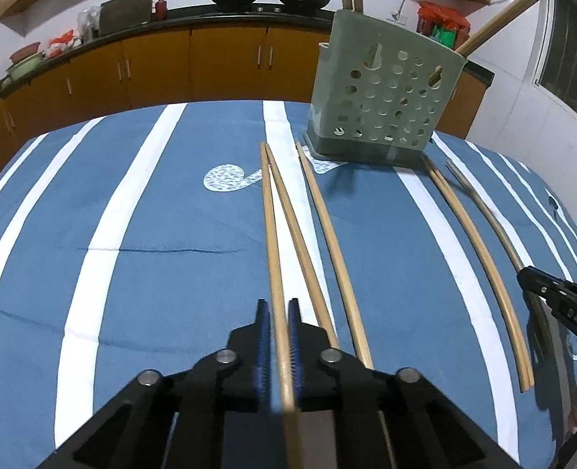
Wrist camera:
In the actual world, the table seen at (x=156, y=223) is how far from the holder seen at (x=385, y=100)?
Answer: Around 214 mm
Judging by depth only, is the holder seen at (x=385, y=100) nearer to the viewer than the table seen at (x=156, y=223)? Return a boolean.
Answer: False
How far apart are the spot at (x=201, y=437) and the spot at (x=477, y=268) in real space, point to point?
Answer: Around 225 mm
